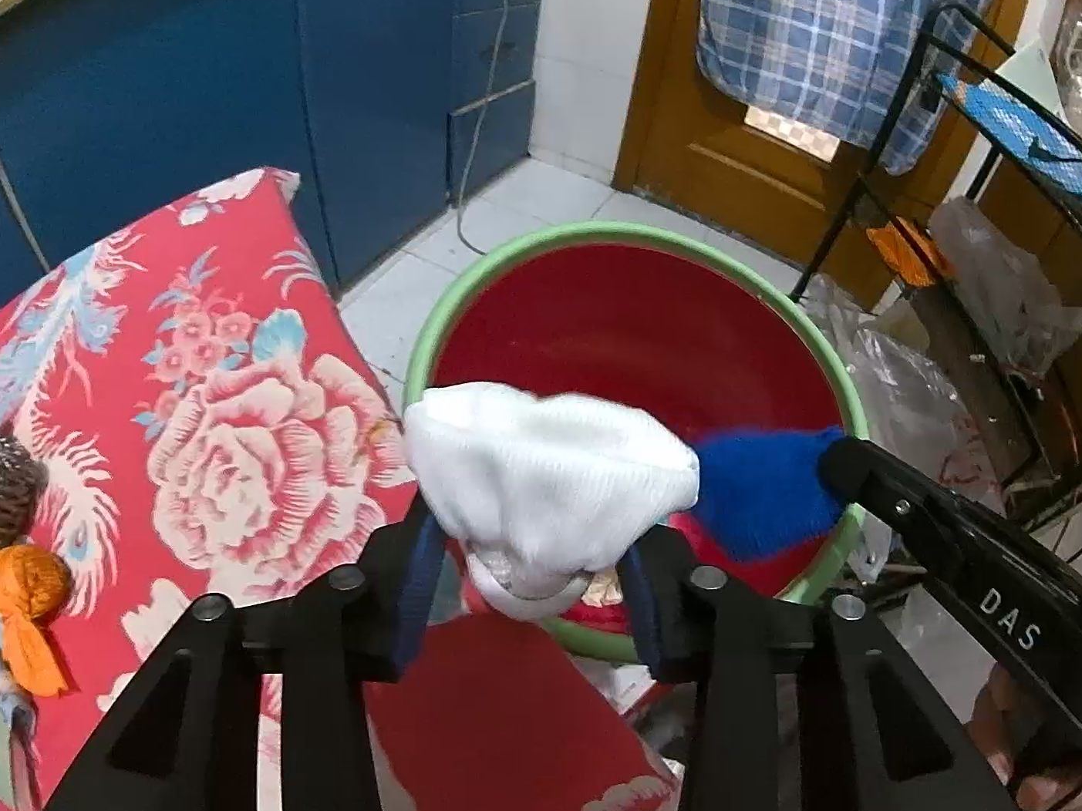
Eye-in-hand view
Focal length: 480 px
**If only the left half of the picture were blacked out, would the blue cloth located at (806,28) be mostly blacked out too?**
no

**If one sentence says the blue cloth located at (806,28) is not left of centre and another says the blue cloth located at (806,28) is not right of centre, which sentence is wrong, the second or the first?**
the second

